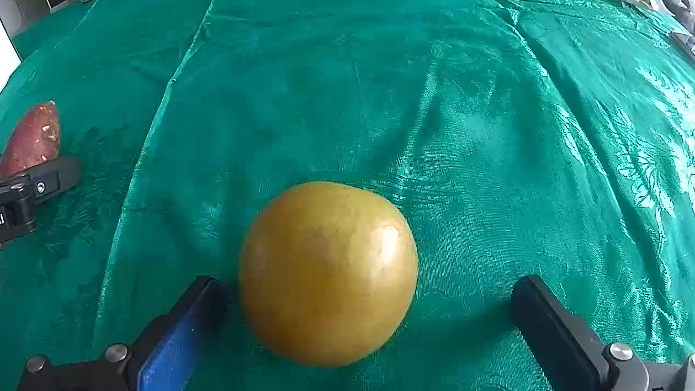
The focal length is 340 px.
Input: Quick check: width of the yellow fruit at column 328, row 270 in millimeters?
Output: 49
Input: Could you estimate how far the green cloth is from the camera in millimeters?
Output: 163
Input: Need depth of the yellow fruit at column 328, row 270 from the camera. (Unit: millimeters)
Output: 80
